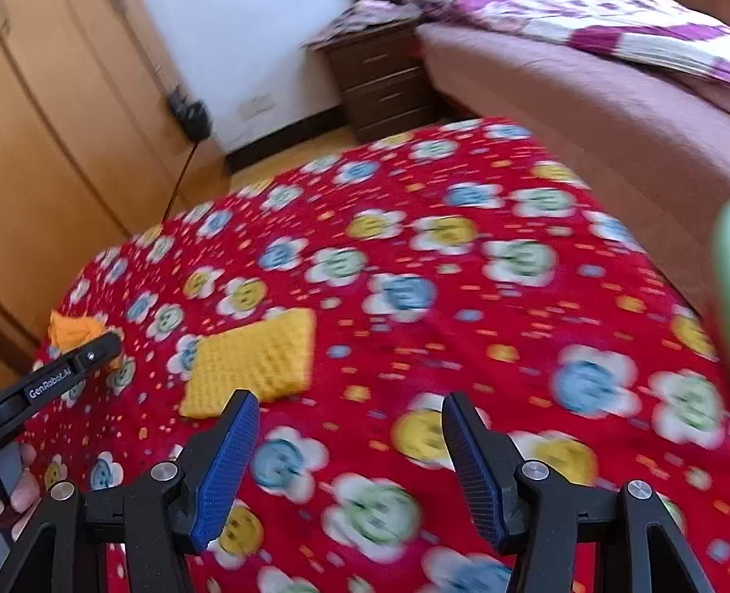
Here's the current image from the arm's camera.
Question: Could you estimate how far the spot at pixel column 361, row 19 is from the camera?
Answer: 1.271 m

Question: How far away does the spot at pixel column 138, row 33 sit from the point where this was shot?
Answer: 0.995 m

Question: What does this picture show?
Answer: It shows a gripper over a red, flower-patterned cloth with a folded yellow cloth on it, in a bedroom.

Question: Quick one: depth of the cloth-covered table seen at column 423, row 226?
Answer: 0.243 m

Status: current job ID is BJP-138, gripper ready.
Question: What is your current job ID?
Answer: My current job ID is BJP-138.

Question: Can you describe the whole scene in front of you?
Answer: I'm looking at a surface covered with a red cloth patterned with smiling flowers, with a folded yellow cloth lying on it and an orange item near the left edge. Black gripper fingers with blue inner pads are in the foreground, and part of another device and someone's fingers show at the left. Behind are wooden doors, a dark bedside cabinet with drawers, and a bed with purple and white bedding.

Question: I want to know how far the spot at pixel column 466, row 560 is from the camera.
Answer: 0.112 m

